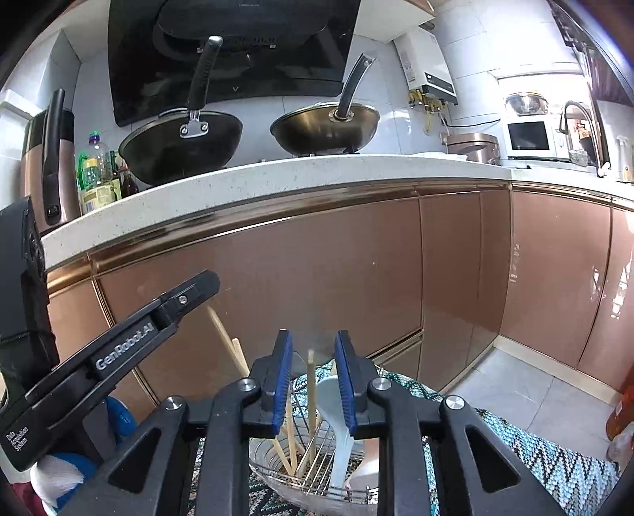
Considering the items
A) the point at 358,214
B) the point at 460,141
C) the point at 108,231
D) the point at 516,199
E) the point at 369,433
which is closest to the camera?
the point at 369,433

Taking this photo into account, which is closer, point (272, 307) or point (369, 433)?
point (369, 433)

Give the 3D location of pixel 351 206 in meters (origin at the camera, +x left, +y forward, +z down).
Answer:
(-0.060, 0.372, -0.110)

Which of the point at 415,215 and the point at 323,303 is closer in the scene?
the point at 323,303

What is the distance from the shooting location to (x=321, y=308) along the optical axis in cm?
39.2

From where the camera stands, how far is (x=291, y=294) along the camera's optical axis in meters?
0.364

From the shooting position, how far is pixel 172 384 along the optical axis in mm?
311

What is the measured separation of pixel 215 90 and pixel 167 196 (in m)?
0.685

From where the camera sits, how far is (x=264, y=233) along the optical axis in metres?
0.324

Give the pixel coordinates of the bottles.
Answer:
[95,175]

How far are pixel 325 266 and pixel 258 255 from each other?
0.107 meters

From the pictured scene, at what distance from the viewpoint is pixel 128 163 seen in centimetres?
40.8

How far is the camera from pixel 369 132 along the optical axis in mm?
584

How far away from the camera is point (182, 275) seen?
0.287 m

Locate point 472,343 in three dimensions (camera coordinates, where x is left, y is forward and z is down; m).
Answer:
(-0.573, 0.717, 0.239)

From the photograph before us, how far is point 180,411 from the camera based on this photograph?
0.209ft

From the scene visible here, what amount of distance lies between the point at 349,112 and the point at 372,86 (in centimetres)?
73.3

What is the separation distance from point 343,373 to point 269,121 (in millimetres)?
957
